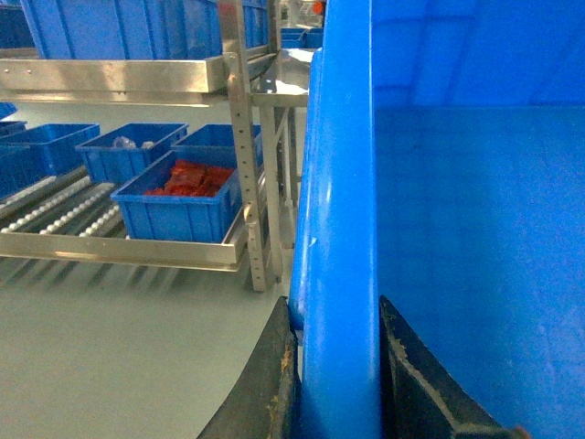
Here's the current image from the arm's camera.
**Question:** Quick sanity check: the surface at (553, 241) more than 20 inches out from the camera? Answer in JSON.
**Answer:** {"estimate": false}

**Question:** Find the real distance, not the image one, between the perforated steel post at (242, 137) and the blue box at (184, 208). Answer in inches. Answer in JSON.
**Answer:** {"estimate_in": 11.2}

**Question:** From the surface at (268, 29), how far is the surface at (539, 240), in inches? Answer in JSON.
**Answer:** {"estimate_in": 59.0}

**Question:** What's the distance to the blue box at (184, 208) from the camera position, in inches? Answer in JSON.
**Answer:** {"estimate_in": 44.9}

